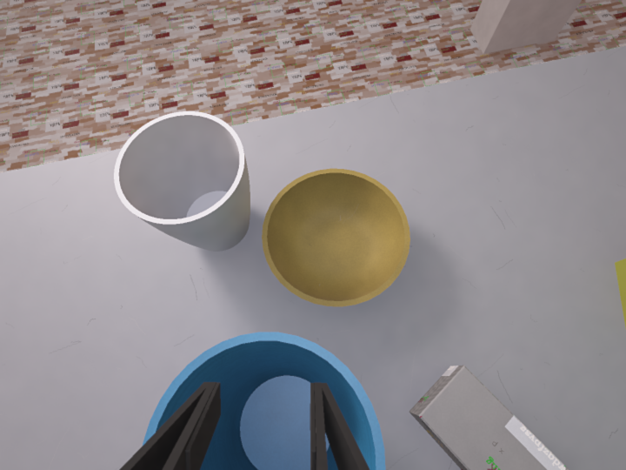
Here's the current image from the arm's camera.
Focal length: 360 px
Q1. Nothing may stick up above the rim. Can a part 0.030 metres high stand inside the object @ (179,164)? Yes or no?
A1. yes

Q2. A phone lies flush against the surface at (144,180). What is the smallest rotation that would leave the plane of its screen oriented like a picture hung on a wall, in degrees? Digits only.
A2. 7

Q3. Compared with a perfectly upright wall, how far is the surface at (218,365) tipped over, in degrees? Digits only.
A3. 8

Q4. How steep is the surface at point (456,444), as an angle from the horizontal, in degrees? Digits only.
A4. 0

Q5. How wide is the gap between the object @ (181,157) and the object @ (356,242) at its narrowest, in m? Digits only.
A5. 0.010

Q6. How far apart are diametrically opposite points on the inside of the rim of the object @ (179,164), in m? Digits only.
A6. 0.057

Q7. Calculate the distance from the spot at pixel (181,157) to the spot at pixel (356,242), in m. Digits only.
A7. 0.115

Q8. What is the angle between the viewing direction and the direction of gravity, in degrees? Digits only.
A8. 21

